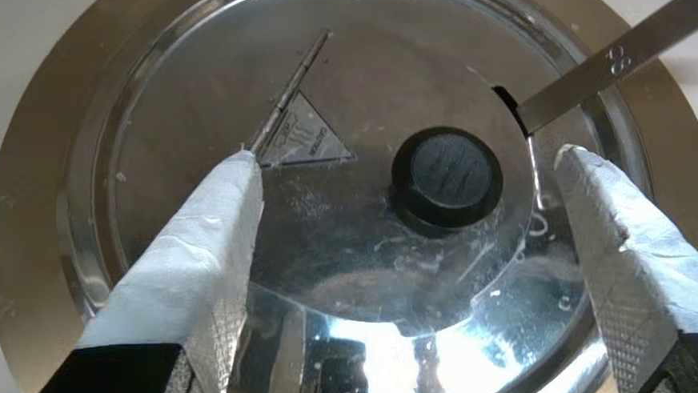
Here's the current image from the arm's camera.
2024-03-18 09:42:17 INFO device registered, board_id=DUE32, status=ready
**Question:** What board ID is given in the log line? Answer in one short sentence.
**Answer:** The board ID is DUE32.

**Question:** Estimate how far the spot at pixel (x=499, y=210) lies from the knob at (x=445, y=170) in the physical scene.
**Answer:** 0.034 m

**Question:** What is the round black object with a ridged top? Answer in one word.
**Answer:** Knob

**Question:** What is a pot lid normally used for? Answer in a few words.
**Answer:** Covering a pot

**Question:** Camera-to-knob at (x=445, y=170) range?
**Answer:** 0.196 m

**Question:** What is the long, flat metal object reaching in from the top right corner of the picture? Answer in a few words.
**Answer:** A metal utensil handle

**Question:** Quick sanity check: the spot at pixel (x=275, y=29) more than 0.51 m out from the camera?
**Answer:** no

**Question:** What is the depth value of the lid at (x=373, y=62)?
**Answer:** 0.241 m

